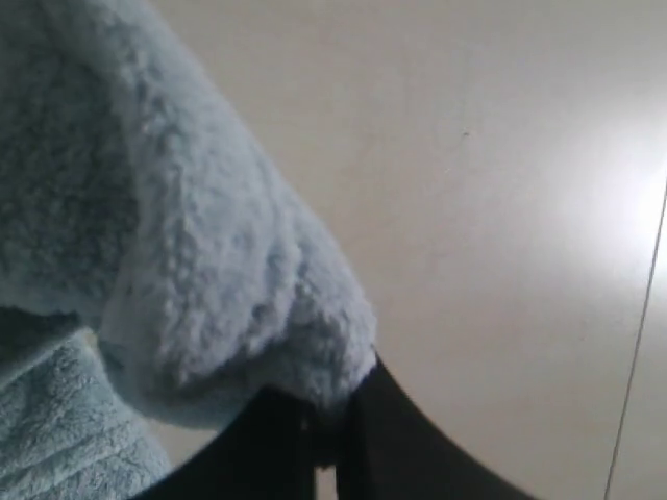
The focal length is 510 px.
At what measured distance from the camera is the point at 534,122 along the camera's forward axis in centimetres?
26.3

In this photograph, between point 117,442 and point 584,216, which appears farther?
point 584,216

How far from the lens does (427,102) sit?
22.6 centimetres

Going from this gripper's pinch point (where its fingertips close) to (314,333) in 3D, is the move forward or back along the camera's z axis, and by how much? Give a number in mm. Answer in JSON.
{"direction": "back", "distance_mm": 28}

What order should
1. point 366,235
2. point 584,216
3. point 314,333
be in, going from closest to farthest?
point 314,333
point 366,235
point 584,216

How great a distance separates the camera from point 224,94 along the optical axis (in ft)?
0.588

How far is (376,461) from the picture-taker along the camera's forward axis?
0.219 feet

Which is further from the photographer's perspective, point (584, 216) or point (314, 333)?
point (584, 216)

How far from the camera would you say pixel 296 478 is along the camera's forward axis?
62mm

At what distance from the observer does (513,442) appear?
0.297 m

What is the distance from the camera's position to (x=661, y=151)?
32.7 centimetres

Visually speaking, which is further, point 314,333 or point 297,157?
point 297,157

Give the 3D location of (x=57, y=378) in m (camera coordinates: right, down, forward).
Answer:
(-0.084, 0.047, 0.160)

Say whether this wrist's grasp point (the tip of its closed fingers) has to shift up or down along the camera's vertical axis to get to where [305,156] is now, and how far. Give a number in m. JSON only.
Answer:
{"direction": "up", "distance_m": 0.059}

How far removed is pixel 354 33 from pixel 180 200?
13.7 cm

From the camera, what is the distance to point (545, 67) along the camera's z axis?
0.261 m

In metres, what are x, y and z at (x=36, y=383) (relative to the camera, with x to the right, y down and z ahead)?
(-0.089, 0.048, 0.157)

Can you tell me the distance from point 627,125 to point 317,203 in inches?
8.34

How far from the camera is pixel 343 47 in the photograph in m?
0.200

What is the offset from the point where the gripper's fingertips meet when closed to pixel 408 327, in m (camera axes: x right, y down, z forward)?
(0.037, 0.015, 0.122)

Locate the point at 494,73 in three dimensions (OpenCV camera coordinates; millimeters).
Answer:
(77, -73, 244)

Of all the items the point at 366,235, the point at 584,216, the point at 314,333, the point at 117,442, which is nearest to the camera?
the point at 314,333

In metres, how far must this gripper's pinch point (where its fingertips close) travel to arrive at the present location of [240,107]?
0.102

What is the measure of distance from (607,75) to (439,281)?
6.09 inches

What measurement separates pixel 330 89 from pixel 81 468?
156mm

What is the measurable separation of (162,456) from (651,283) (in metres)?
0.320

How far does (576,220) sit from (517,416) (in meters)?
0.117
